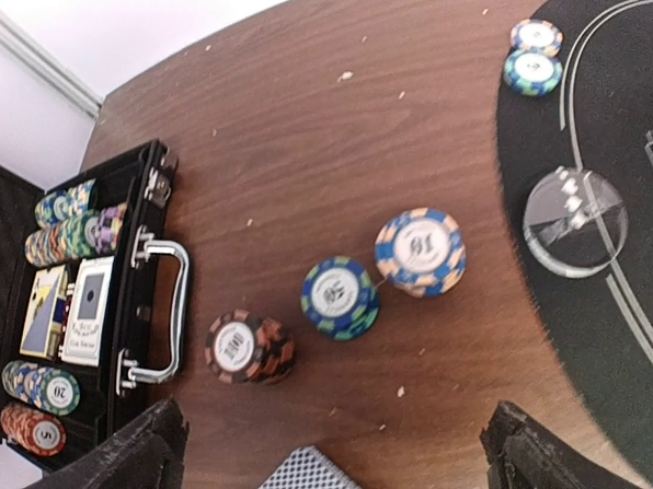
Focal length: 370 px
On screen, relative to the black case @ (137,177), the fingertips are lower.
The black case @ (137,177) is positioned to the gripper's left.
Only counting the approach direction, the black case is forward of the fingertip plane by 0.202 meters.
